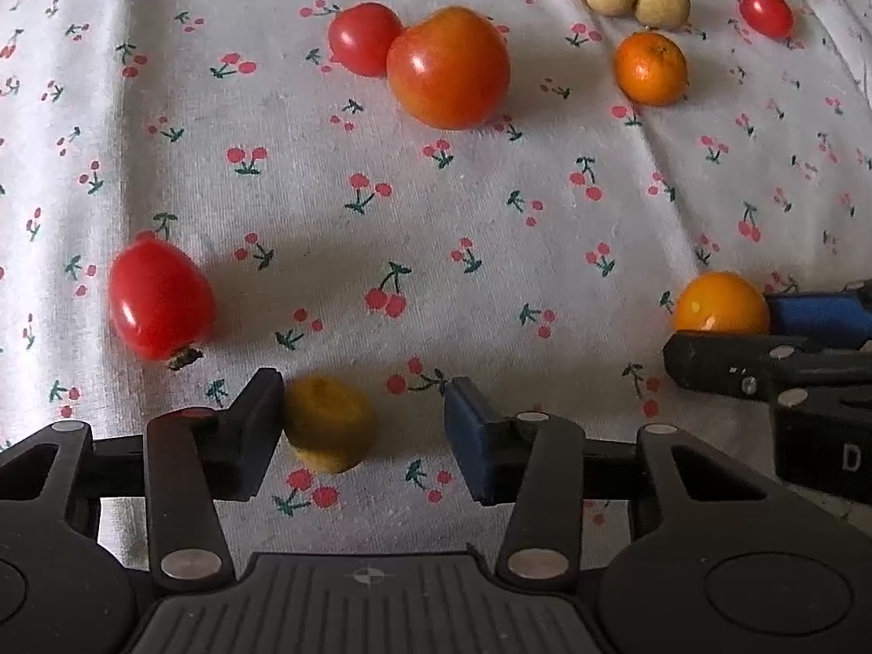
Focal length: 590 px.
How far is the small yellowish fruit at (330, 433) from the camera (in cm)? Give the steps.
True size ≈ 2.5 cm
Endpoints: (330, 376), (330, 474)
Size in pixels = 474 - 376 = 98 px
Distance = focal length · true size / size in pixels = 590 · 2.5 / 98 = 15.1 cm
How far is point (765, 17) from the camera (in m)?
0.24
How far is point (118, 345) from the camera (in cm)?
16.3
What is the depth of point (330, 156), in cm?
20.0
